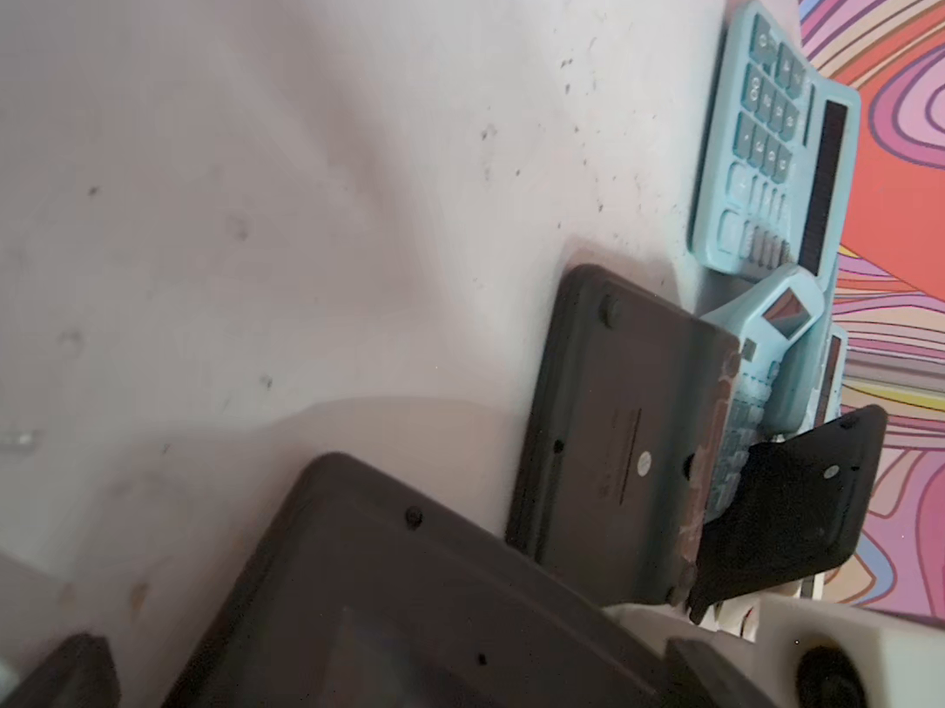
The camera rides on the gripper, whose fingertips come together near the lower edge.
What about the calculator seen at (779, 158), within 57cm of the jaw tips?
Yes

